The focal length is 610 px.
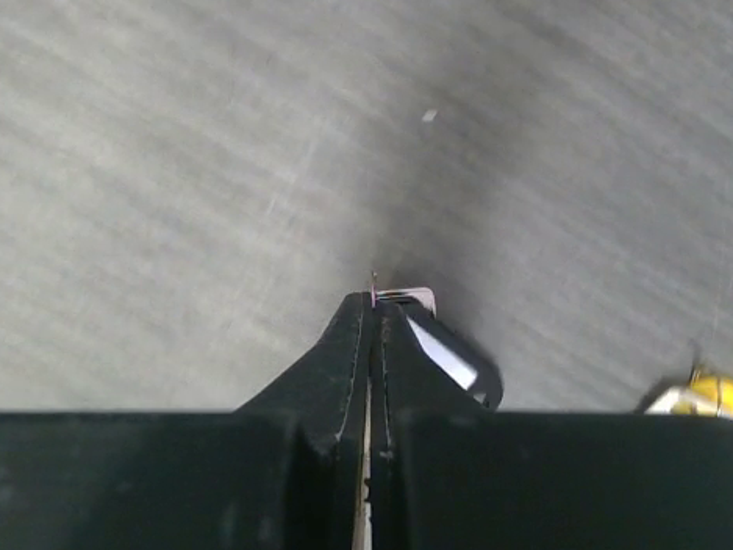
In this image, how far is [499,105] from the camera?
14.8 cm

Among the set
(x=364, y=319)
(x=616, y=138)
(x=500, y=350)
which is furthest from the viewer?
(x=500, y=350)

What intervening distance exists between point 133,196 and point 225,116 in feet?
0.11

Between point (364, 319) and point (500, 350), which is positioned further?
point (500, 350)

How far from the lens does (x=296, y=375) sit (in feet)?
0.31

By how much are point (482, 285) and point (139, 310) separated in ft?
0.31

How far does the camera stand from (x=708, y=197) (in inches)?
5.93

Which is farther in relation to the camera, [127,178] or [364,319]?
[127,178]

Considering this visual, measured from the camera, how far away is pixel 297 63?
14.9cm

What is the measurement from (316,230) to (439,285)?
3.6cm

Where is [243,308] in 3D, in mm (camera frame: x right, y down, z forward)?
(-34, 9, 171)

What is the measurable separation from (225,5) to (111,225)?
0.07m

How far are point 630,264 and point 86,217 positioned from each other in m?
0.14

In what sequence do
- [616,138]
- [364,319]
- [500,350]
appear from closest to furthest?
1. [364,319]
2. [616,138]
3. [500,350]

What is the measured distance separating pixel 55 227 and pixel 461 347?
11.5 cm

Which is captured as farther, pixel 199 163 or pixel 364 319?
pixel 199 163

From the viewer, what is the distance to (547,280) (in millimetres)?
161

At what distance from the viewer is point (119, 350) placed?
0.18 metres

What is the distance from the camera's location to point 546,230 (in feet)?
0.51

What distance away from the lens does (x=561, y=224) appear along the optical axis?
15.6 cm

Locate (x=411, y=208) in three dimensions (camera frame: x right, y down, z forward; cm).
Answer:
(1.2, -1.7, 15.8)

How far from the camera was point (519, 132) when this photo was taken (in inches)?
5.89

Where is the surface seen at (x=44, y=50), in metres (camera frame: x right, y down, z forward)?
(-0.082, -0.057, 0.153)
